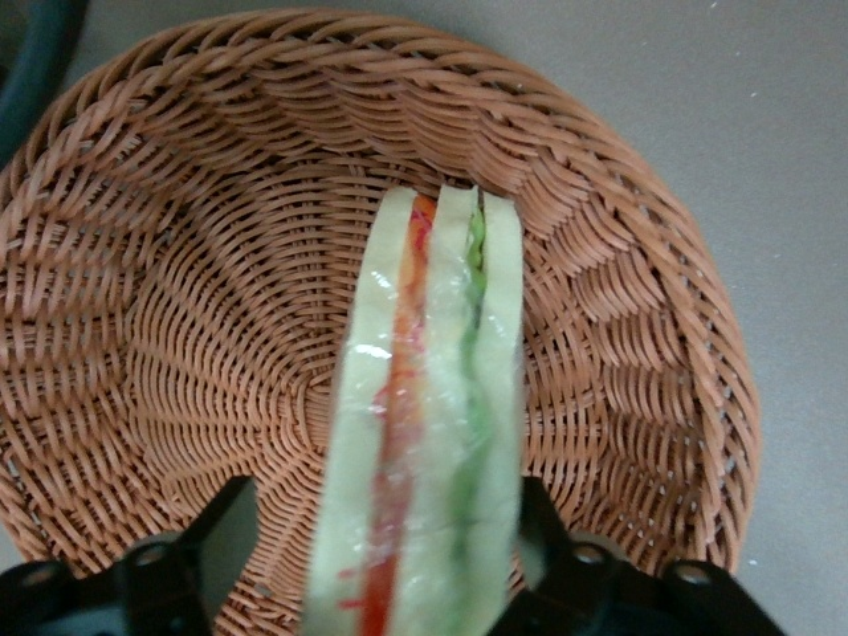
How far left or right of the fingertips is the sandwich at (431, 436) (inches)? Right by 0.5 inches
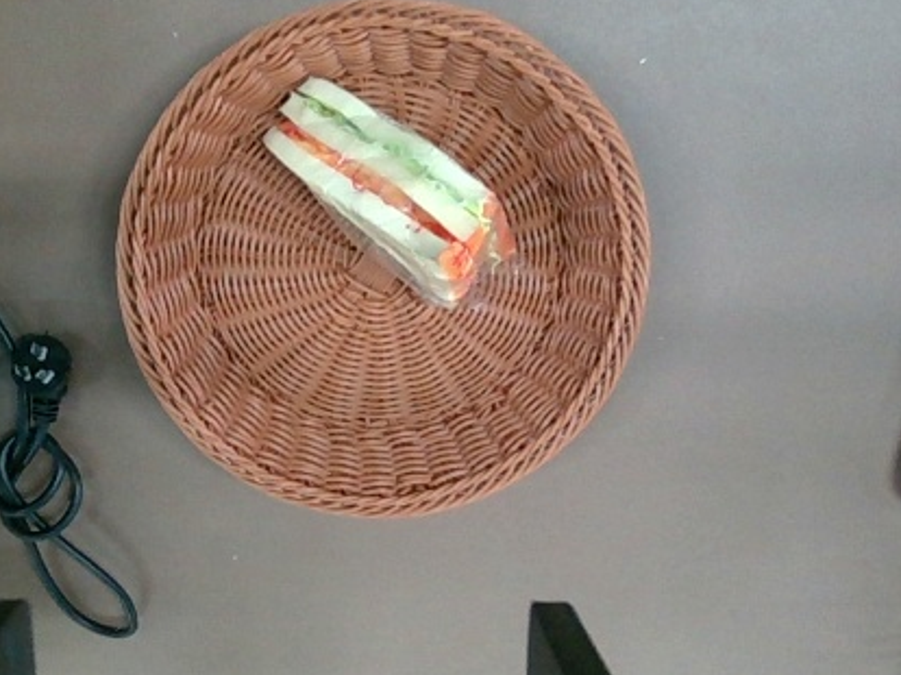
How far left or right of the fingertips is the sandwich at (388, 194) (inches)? Right by 1.3 inches
